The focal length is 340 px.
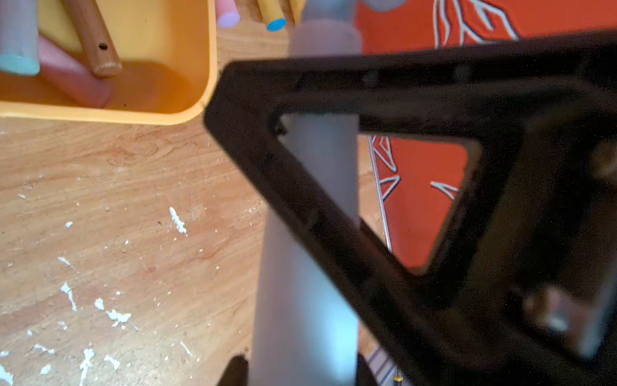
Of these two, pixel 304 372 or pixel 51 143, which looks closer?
pixel 304 372

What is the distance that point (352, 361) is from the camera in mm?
81

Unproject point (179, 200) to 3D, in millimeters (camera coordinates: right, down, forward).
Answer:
(-129, 7, 338)

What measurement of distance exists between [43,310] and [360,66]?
29.8 centimetres

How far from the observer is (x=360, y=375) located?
3.36 inches

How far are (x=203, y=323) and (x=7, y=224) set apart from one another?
19.0 centimetres

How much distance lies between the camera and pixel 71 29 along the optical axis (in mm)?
262

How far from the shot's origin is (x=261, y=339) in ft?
0.263

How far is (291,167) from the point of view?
74mm

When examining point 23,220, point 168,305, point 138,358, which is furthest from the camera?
point 168,305

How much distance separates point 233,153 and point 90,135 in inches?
10.22

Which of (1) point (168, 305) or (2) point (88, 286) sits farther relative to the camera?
(1) point (168, 305)

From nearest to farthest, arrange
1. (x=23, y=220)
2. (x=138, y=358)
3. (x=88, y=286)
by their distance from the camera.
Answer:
(x=23, y=220), (x=88, y=286), (x=138, y=358)

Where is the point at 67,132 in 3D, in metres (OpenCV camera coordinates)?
(-0.194, -0.046, 0.265)

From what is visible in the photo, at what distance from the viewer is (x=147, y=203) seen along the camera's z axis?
1.025 feet

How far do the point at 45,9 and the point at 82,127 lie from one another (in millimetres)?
87

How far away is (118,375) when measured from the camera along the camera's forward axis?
29.0cm

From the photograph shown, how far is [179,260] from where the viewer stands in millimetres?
335

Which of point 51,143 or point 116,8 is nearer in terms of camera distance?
point 51,143

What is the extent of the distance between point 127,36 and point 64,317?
0.227m

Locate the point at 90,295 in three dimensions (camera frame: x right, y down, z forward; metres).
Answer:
(-0.179, 0.078, 0.275)

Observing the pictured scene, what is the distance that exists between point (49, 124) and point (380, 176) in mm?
577

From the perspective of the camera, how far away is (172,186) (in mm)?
333
